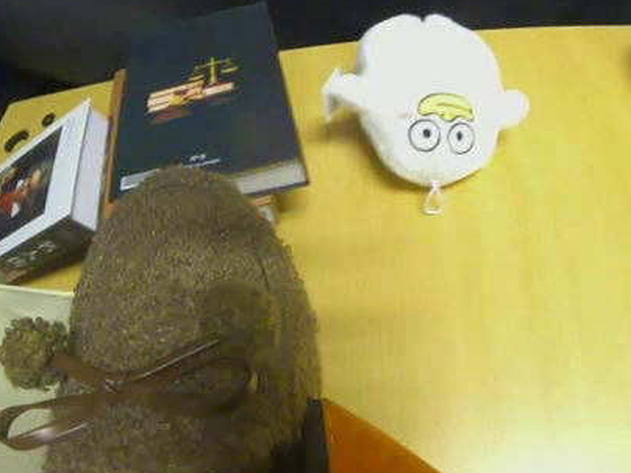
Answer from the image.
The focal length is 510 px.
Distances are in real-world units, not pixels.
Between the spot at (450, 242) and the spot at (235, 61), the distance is 29.3cm.
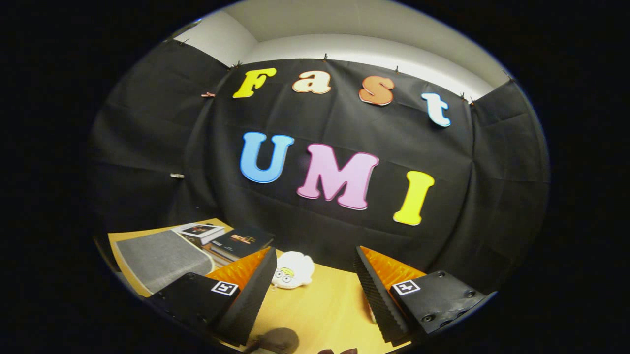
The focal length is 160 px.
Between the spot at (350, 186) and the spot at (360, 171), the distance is 9.6cm.
